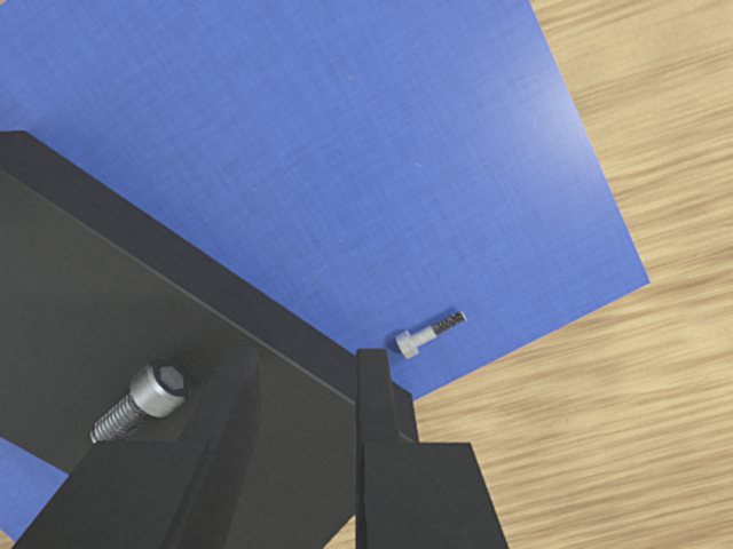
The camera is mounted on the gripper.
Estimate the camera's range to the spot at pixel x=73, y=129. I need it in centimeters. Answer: 19.4
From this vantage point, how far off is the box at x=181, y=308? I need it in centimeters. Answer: 17.4
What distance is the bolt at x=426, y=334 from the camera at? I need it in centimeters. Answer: 21.1
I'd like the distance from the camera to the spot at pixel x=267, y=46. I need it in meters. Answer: 0.185
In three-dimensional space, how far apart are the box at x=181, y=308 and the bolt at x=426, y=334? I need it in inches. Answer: 4.0
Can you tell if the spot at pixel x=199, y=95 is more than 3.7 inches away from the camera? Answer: Yes.
